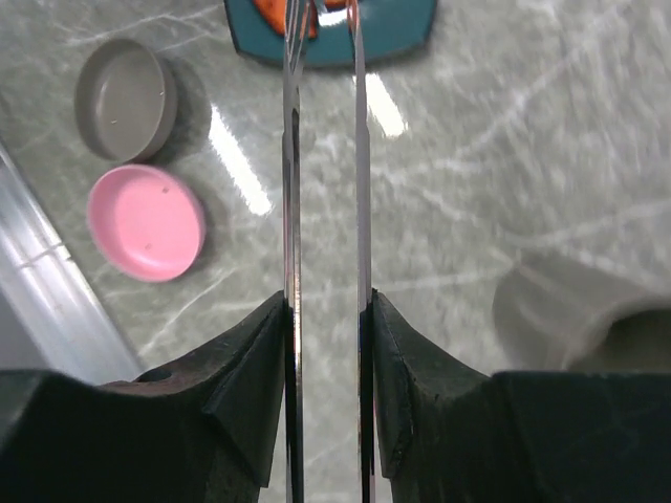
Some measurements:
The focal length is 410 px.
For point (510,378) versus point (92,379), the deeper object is point (92,379).
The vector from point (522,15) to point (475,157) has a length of 124 mm.
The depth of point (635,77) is 344 mm.
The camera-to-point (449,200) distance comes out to 376 mm.
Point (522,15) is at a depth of 348 mm.
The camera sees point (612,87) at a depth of 347 mm.
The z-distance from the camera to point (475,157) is 368 mm.
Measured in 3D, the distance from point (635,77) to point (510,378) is 418 mm.
